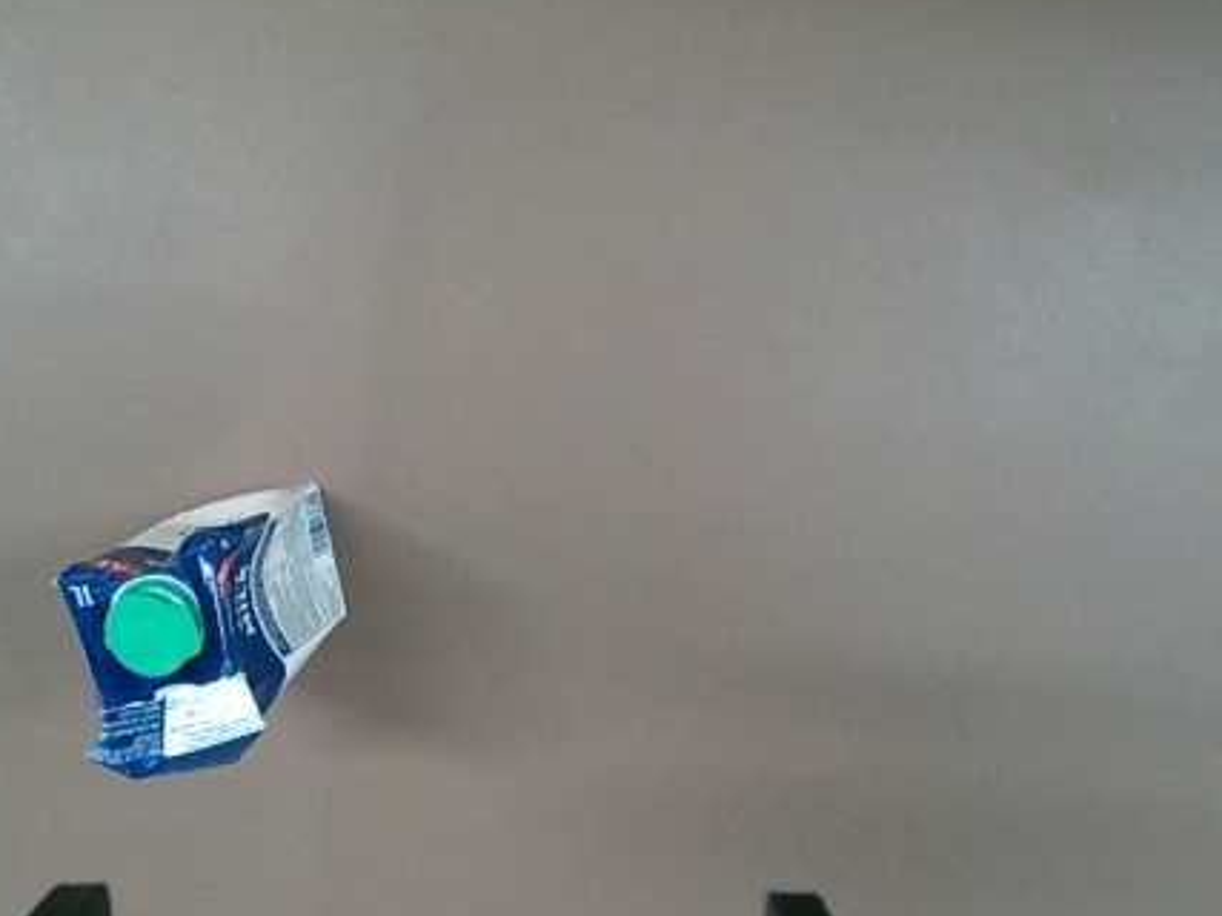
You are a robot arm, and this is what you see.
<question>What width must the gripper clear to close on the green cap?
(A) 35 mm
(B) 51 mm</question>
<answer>A</answer>
